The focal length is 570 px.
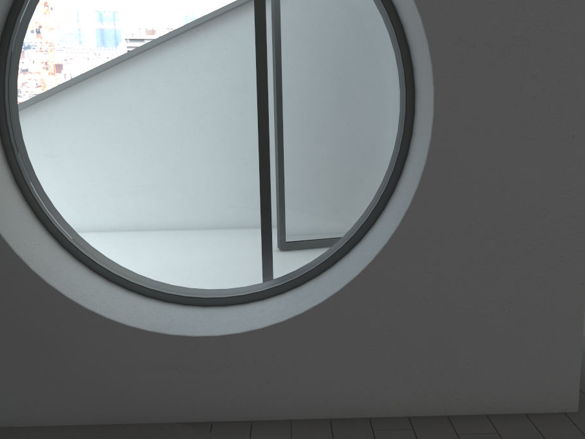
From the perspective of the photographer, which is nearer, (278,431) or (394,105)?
(278,431)

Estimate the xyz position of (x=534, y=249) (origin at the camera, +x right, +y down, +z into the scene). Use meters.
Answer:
(0.77, 0.09, 1.84)

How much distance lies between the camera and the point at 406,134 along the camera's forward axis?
6.63ft

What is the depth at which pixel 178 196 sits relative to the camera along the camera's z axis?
21.9 metres

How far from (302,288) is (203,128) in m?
20.4

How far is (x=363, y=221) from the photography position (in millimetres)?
2088

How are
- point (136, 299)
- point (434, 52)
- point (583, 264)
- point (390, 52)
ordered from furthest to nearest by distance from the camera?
point (390, 52)
point (136, 299)
point (583, 264)
point (434, 52)

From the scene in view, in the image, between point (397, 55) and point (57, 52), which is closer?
point (397, 55)

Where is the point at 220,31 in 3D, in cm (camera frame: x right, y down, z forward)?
(-268, -703, 2122)

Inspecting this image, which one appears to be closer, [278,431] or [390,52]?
[278,431]

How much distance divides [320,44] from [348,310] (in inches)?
1872

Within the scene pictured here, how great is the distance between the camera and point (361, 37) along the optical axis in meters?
46.7

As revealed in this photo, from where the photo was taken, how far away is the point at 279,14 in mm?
36611

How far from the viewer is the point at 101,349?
188cm

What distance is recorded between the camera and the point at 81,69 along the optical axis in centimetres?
3118

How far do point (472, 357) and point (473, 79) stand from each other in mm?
896

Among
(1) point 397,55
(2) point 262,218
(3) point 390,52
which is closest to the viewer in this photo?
(1) point 397,55

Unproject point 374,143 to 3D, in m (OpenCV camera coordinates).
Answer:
(6.92, -6.44, 48.14)

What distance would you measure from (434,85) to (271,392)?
1.12m

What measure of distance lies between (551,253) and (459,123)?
0.52 meters

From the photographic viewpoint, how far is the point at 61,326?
187 centimetres

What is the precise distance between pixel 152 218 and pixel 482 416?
20733 mm

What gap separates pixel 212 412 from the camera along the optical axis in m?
1.93
